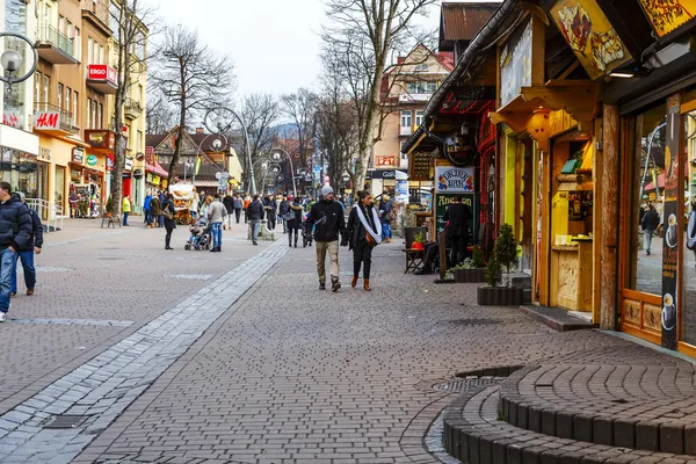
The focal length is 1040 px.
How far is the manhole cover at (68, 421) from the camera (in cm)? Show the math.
Opposite edges: (42, 426), (88, 415)
Actual span ≈ 33.3 cm
Apparent span = sqrt((88 - 42)^2 + (426 - 415)^2) = 47 px
Depth = focal length * actual span / apparent span = 1040 * 33.3 / 47 = 736.9 cm
